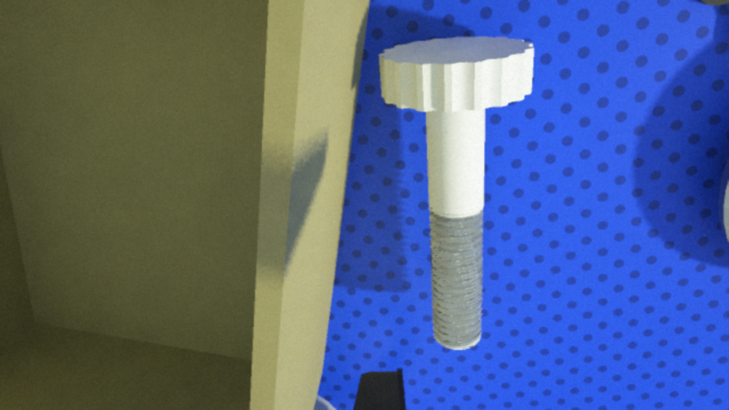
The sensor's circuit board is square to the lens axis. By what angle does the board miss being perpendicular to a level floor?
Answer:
Roughly 63 deg.
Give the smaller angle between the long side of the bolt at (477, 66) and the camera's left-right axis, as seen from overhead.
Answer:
Roughly 85 deg.
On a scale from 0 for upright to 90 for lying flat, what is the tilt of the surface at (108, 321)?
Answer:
Roughly 90 deg.
